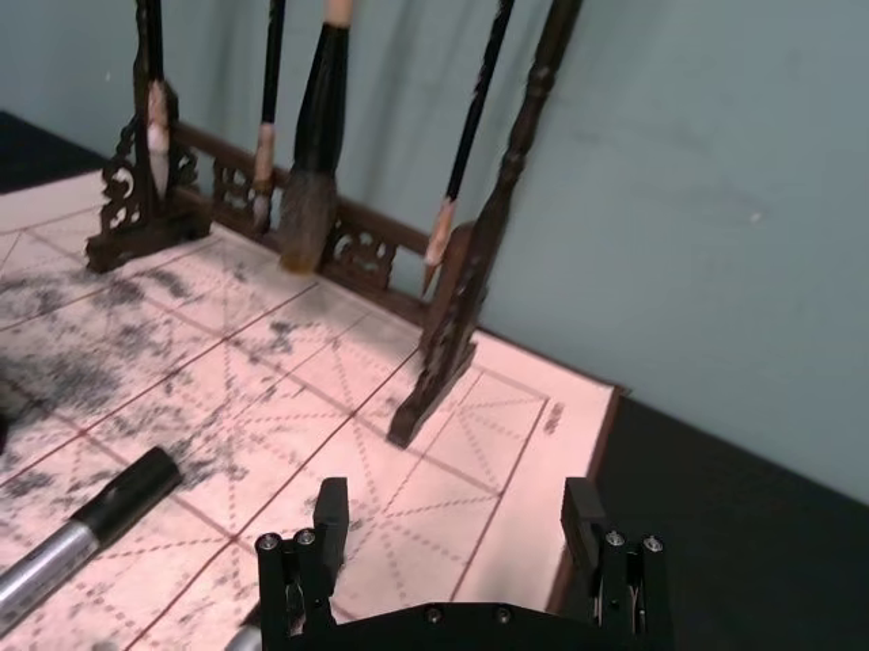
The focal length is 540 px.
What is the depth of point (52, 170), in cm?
47.9
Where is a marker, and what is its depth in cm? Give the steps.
Position in the image: (80, 537)
Edge pixels: (65, 524), (93, 556)
Apparent size = sqrt((93 - 65)^2 + (556 - 524)^2) = 43 px
Physical size ≈ 1.7 cm
Distance from the camera = focal length * physical size / apparent size = 540 * 1.7 / 43 = 21.3 cm
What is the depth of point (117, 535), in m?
0.23
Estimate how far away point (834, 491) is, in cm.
35.9
